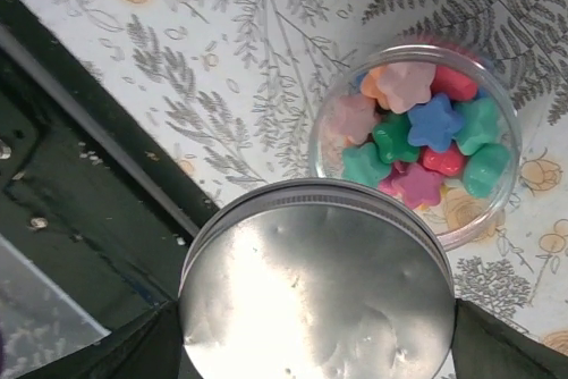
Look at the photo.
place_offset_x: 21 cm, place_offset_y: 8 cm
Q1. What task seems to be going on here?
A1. The gripper seems to be moving a round metal lid near a clear container.

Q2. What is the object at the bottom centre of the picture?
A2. A round silver metal lid

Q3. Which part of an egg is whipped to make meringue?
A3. The egg white

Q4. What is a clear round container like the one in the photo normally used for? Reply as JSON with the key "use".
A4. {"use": "holding small items"}

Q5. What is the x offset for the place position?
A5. The x offset for the place position is 21 cm.

